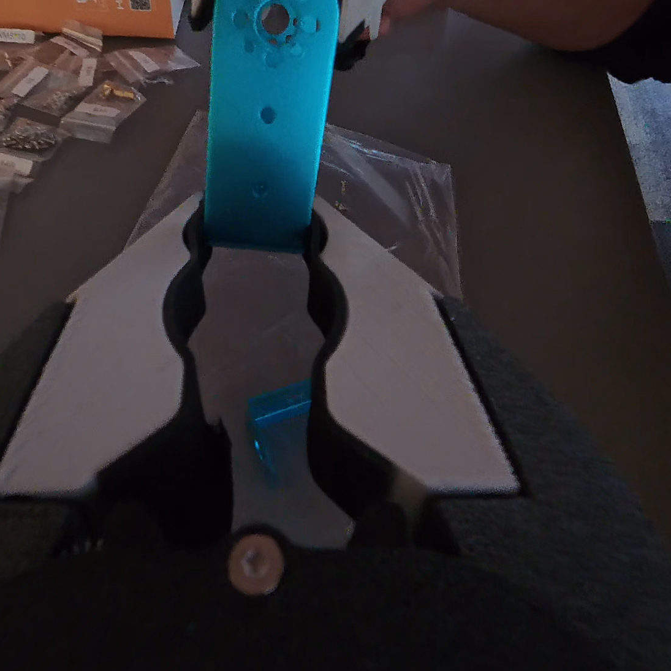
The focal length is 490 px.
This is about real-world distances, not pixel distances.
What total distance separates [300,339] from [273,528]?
8.0 centimetres

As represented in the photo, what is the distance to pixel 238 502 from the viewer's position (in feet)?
0.641

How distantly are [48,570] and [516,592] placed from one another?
4.8 centimetres

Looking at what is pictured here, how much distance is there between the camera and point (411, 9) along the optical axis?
0.279 metres

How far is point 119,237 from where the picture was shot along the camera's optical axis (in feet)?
0.801

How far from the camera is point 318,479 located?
85 millimetres

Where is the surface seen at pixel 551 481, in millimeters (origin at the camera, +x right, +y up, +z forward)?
(26, -17, 73)

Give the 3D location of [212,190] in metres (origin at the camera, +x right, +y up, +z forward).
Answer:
(-0.028, 0.033, 0.104)

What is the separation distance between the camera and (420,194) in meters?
0.298

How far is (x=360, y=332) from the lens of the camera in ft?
0.294

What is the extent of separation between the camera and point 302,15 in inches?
3.39

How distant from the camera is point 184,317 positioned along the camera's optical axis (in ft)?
0.315

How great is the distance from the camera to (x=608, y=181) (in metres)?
0.333

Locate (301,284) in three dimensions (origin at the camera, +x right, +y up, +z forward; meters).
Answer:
(-0.020, 0.029, 0.250)
